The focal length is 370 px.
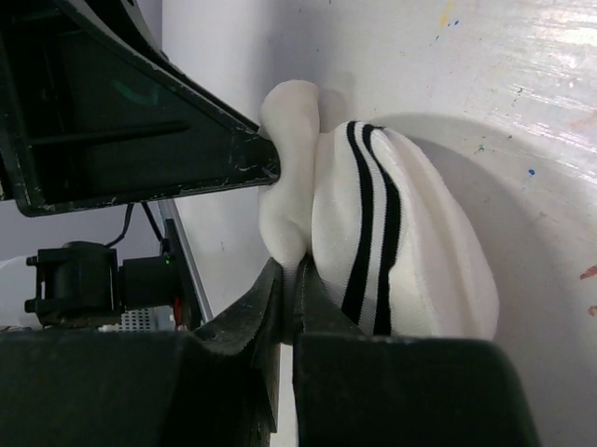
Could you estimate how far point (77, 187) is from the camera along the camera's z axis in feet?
0.44

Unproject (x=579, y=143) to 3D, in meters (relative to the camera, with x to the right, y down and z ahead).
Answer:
(0.049, -0.014, 0.065)

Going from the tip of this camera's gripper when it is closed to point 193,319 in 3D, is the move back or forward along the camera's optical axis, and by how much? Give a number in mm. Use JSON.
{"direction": "forward", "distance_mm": 232}

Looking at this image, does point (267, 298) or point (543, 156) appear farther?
point (267, 298)

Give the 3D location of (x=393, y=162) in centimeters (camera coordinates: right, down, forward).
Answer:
(2.1, -1.4, 8.8)

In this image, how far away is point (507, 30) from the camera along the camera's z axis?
0.07 metres

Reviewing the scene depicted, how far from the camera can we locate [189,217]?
411 mm

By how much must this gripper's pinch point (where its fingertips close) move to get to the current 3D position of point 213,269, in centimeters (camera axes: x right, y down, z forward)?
(-7.7, 2.4, 17.6)

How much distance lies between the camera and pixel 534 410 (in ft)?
0.25

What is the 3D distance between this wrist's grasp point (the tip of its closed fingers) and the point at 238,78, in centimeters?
13.9

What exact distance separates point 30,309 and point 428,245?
407 mm

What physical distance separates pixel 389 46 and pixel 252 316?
0.09 m

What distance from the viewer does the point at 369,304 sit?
9.7 cm

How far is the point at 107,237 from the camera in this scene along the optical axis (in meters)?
0.70

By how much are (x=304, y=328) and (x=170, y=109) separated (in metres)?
0.10

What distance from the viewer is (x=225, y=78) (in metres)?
0.25

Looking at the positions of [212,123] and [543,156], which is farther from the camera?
[212,123]

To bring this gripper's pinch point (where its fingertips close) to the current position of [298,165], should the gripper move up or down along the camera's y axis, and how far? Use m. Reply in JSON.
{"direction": "up", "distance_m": 0.038}

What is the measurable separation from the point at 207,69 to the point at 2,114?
0.20 m

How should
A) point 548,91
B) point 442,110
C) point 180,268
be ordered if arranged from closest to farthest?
point 548,91 → point 442,110 → point 180,268

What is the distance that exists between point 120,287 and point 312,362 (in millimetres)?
437

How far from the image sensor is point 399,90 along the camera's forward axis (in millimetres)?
104

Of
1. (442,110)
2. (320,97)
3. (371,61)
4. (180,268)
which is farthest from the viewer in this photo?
(180,268)

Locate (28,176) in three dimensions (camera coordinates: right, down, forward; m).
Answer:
(-0.094, -0.015, 0.122)

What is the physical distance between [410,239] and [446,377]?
0.171ft

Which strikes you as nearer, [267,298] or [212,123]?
[267,298]

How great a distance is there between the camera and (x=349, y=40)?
123 mm
